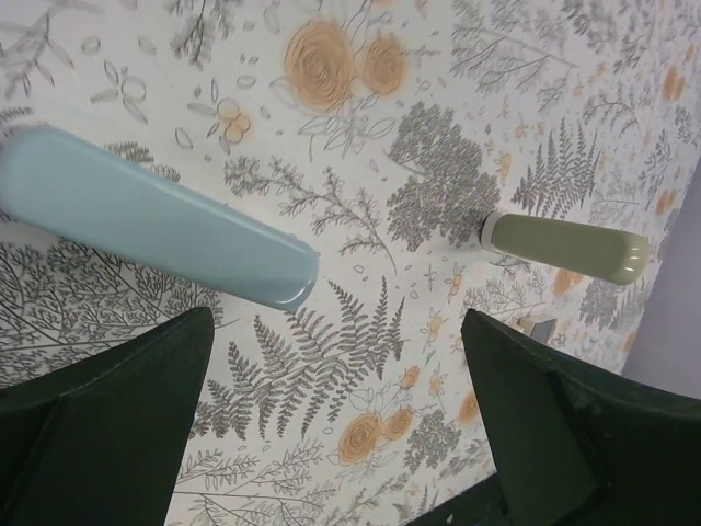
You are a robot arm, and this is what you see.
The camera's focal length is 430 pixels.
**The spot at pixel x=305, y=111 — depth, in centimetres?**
20.0

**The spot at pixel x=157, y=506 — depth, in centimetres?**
10.6

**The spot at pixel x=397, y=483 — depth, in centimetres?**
35.2

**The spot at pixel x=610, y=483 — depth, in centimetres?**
6.9

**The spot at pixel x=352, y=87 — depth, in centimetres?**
21.3

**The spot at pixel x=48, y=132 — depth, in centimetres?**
11.2

